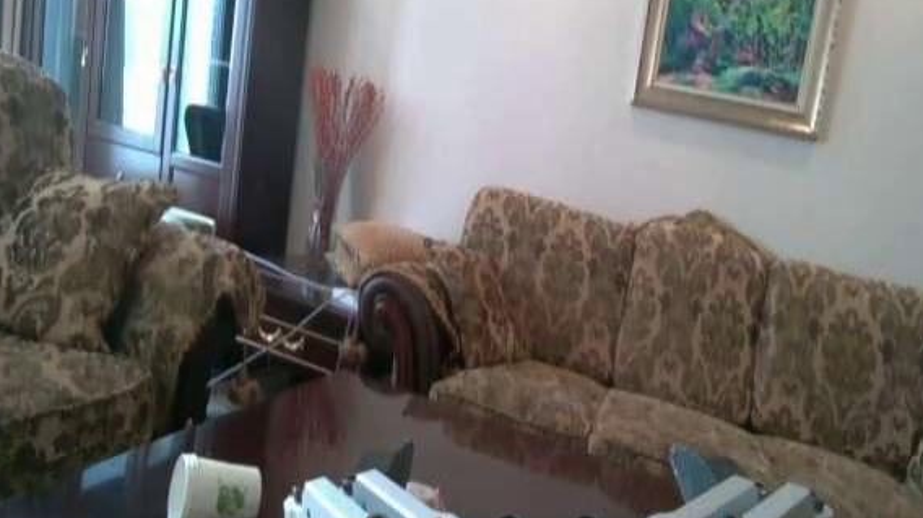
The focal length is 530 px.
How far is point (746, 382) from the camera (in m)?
1.999
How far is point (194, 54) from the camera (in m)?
2.596
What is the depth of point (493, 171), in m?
2.607
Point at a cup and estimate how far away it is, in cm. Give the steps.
Pixel: (212, 492)
Edges: (168, 494), (260, 502)
Apparent size = √((260 − 168)² + (502 − 494)²) = 92 px
Physical size ≈ 11.1 cm
Depth = focal length × physical size ÷ apparent size = 530 × 11.1 ÷ 92 = 63.9 cm
